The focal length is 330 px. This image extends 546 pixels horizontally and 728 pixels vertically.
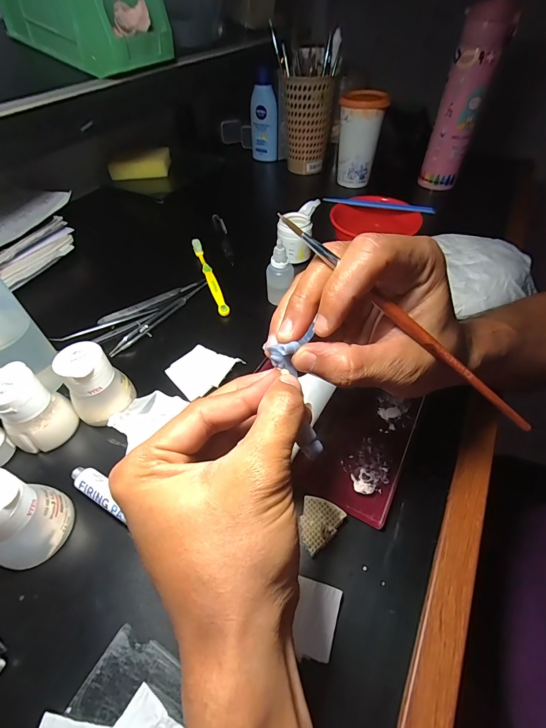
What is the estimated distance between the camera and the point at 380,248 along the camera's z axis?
0.152 m

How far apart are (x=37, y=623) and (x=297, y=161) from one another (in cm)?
71.1

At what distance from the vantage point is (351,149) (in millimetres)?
547

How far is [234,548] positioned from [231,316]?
0.291 m

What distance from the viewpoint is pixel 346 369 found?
0.163 metres

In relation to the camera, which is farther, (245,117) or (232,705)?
(245,117)

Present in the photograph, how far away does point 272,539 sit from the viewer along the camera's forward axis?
0.125 meters

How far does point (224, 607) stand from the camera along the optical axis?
0.382 feet

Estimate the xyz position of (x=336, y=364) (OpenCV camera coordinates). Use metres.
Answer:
(0.031, 0.000, 0.165)

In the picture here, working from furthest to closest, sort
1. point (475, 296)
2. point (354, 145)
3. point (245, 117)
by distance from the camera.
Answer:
point (245, 117)
point (354, 145)
point (475, 296)

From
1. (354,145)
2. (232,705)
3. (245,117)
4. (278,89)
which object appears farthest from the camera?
(245,117)

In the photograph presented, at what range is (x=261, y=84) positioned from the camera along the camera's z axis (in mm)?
597

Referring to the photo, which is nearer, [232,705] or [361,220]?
[232,705]

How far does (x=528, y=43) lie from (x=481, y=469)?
59.5 centimetres

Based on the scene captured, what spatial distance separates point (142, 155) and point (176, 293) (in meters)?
0.404

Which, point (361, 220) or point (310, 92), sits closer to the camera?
point (361, 220)

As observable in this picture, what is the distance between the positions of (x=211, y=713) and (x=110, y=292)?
0.554 meters

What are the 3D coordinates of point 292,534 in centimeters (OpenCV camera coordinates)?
(0.8, 6.7, 13.1)

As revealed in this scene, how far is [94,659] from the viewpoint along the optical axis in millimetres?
190

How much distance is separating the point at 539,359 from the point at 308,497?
0.208 metres

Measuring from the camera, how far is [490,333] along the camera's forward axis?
227mm

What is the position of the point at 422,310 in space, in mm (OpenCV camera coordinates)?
(80, -28, 178)

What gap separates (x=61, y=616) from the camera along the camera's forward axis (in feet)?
0.686
